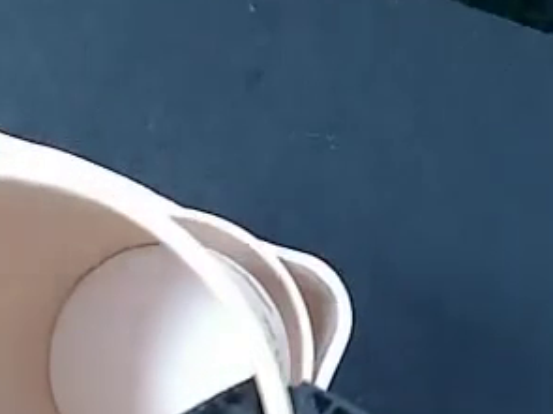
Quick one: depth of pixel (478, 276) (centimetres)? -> approx. 37 cm
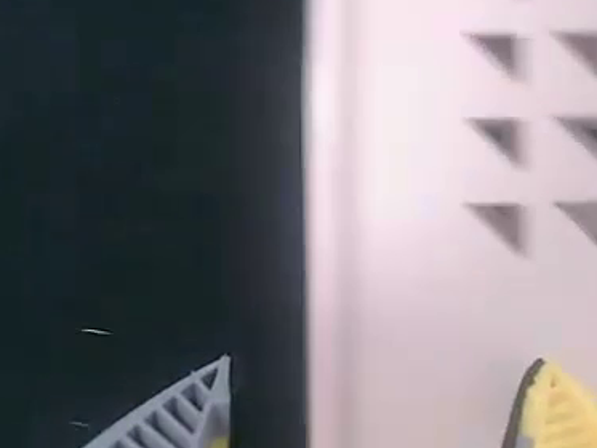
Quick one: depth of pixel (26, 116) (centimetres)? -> approx. 19 cm
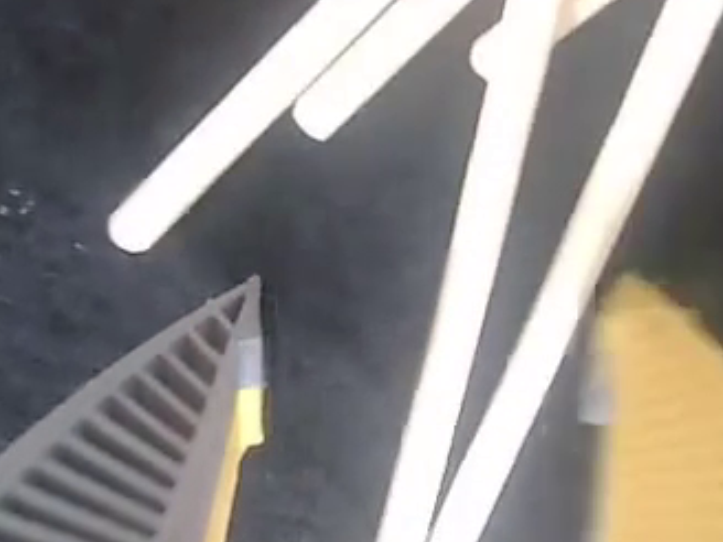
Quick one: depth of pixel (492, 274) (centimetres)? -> approx. 13 cm
